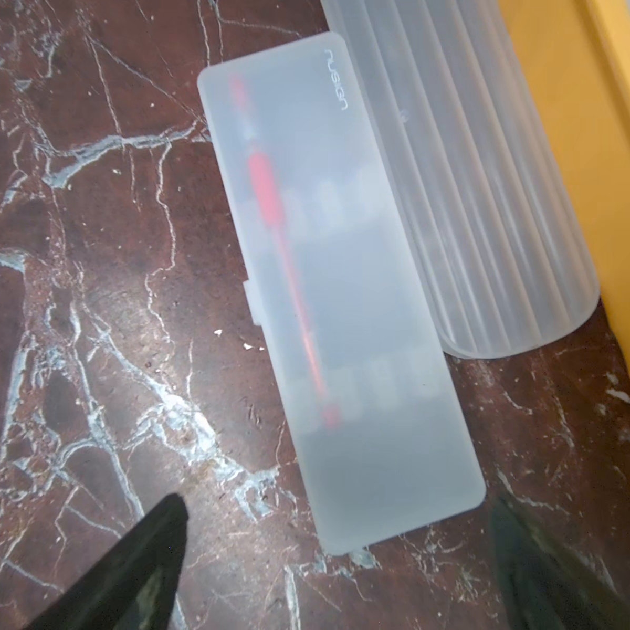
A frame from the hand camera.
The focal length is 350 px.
### Looking through the gripper camera, what's the vertical distance between the gripper's aim line and the red pen near (277, 218)?
(A) up by 0.053 m
(B) down by 0.053 m
(A)

### What's the distance from my viewpoint to the red pen near (277, 218)?
(A) 0.151 m
(B) 0.296 m
(A)

### Give the horizontal offset in the image from the fingertips to the red pen near (277, 218).
(A) right by 0.026 m
(B) left by 0.026 m
(B)

